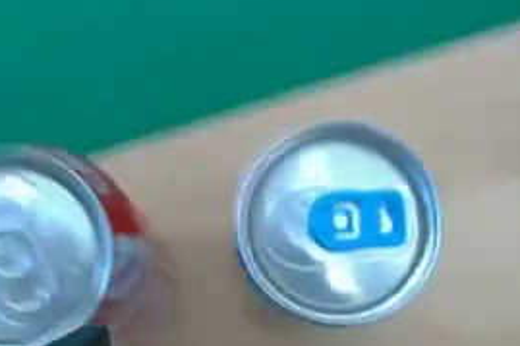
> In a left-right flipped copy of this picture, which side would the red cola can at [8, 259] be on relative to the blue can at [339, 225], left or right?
right
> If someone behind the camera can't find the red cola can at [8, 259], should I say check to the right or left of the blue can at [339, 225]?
left
